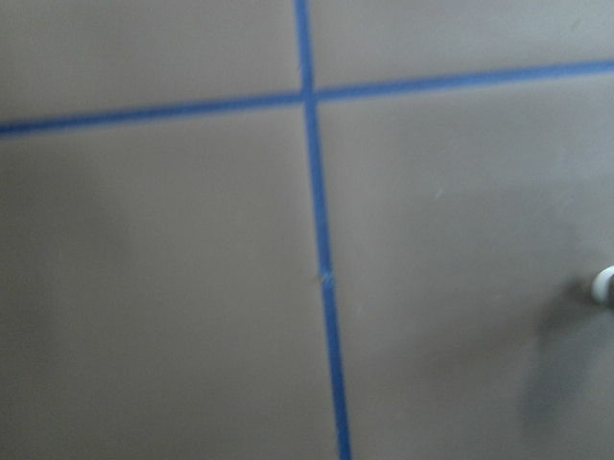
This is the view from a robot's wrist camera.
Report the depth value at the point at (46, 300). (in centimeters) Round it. I'd estimate 33 centimeters.
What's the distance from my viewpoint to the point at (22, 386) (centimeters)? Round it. Somewhere near 34 centimeters.
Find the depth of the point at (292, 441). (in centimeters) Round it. I'd estimate 34 centimeters.
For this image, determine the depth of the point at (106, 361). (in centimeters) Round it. I'd estimate 34 centimeters.
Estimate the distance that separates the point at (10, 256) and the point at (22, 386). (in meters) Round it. I get 0.10 meters.
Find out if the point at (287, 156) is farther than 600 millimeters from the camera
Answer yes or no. No
